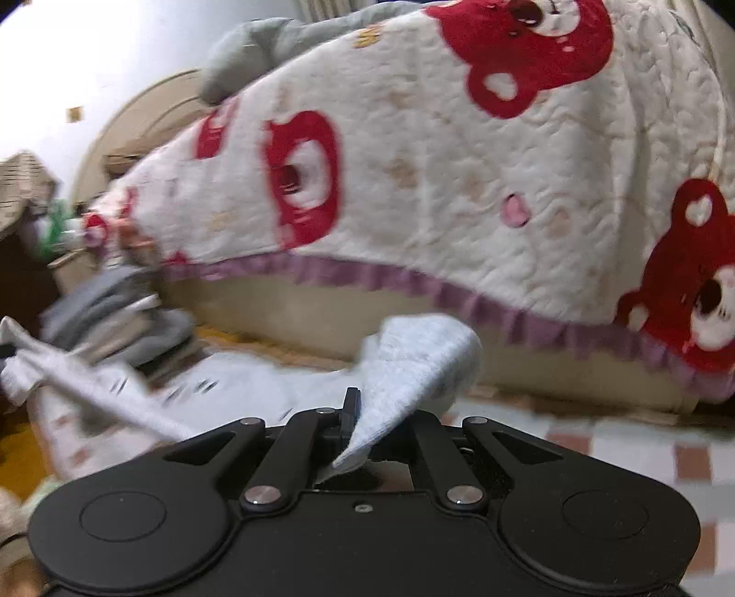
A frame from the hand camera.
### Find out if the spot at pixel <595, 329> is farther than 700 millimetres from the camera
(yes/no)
No.

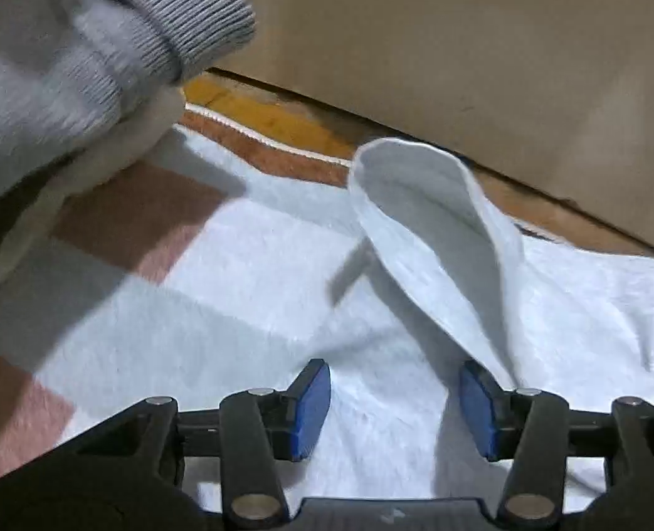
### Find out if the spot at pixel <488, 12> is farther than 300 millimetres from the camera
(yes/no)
No.

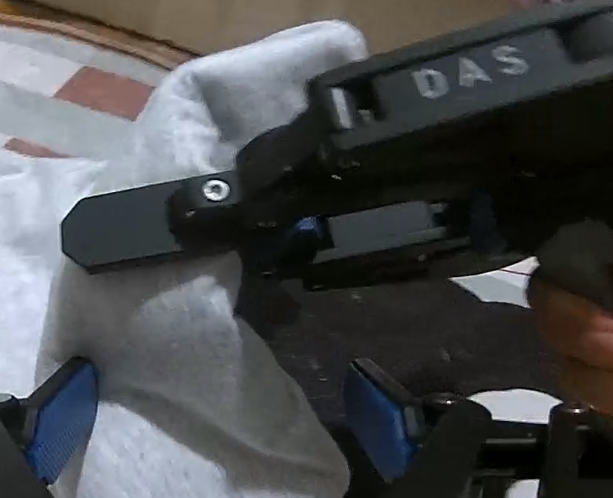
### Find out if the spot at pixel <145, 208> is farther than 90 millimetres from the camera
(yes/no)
Yes.

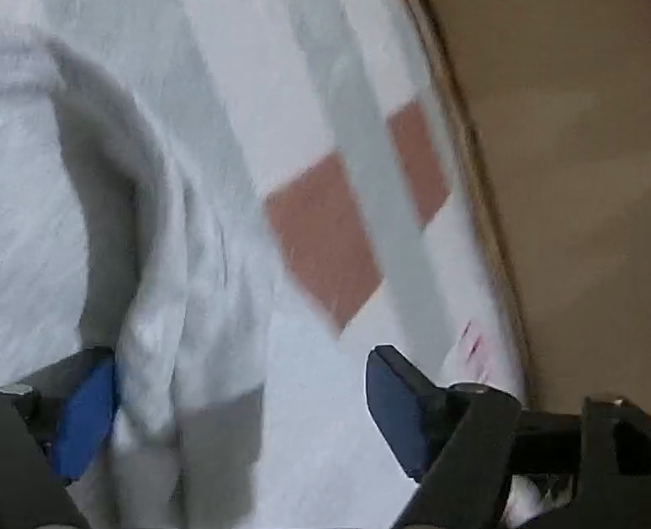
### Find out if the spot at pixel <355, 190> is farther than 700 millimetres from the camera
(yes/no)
No.

